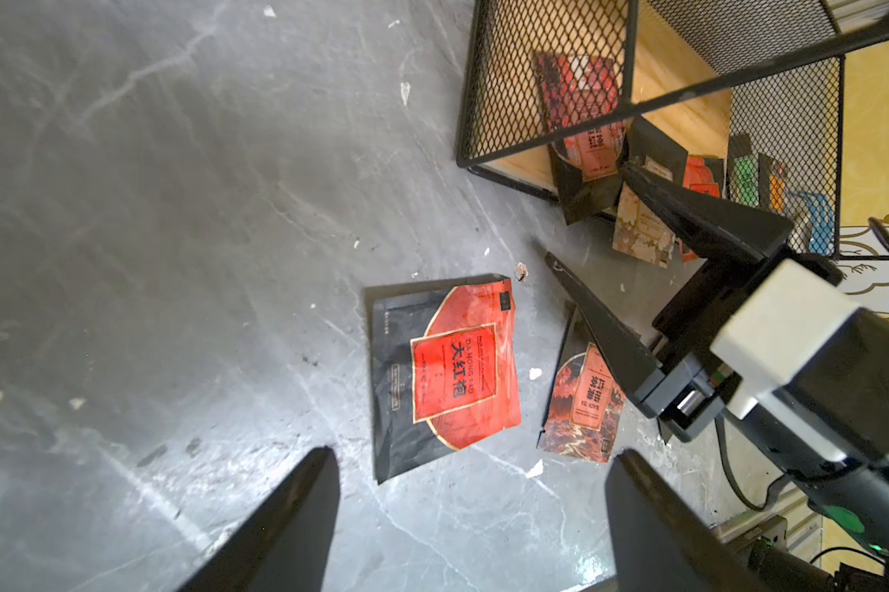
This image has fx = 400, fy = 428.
Determine how far the end effector tips are from the red bag near (449, 374). No need to be exact.
=> 11 centimetres
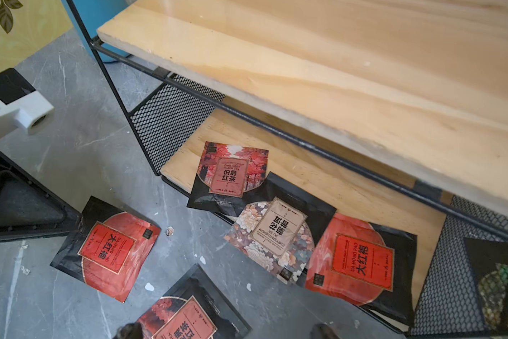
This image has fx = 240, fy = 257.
Determine how far the end effector tips are from the dark red bag near (189, 335). No need to be exact.
=> 15 centimetres
